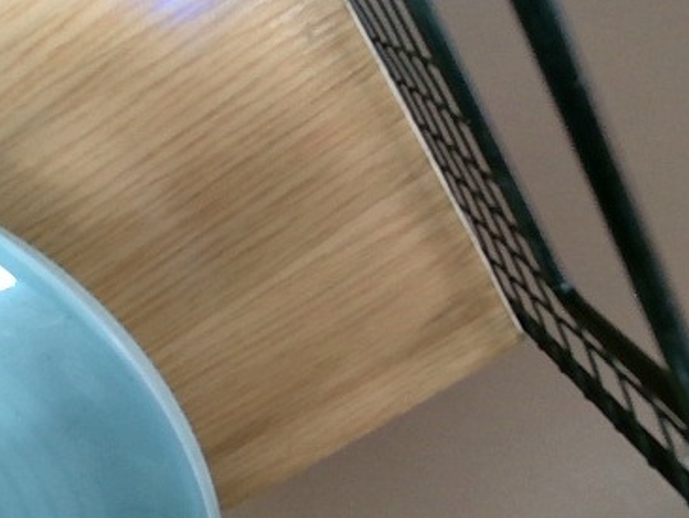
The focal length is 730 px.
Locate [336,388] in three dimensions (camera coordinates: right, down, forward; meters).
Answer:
(-0.002, 0.035, 0.194)

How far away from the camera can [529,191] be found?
14.34 inches

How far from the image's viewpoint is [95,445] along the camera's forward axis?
0.517ft

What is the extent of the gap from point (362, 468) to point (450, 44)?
227 millimetres

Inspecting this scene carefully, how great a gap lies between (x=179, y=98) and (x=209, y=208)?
26mm

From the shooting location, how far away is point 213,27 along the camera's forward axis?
0.156 m

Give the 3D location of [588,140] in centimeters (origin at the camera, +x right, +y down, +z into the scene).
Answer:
(3.4, -1.6, 10.7)

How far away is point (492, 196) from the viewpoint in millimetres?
325

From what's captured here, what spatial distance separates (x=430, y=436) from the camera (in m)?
0.405

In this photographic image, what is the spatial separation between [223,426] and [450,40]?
21.1 cm

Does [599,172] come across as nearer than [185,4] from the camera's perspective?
Yes

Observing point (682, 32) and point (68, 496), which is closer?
point (68, 496)

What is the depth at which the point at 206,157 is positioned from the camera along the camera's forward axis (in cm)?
16.6

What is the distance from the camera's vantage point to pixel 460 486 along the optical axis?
422 mm

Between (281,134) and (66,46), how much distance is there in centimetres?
5.0

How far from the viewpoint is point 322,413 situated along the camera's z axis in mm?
196

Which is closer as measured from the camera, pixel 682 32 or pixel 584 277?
pixel 682 32

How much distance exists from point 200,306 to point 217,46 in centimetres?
6.2

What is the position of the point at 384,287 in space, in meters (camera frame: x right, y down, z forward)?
(0.010, 0.007, 0.186)

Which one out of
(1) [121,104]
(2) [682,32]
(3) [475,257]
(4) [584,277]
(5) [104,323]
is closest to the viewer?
(5) [104,323]

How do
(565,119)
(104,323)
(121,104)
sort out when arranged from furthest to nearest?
(121,104) > (104,323) > (565,119)

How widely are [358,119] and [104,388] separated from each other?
83 millimetres

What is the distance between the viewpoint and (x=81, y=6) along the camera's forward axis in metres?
0.150
